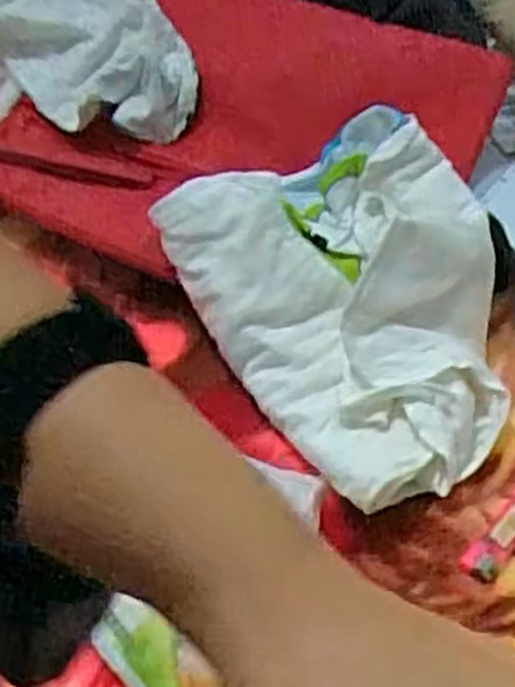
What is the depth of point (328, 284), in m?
0.546
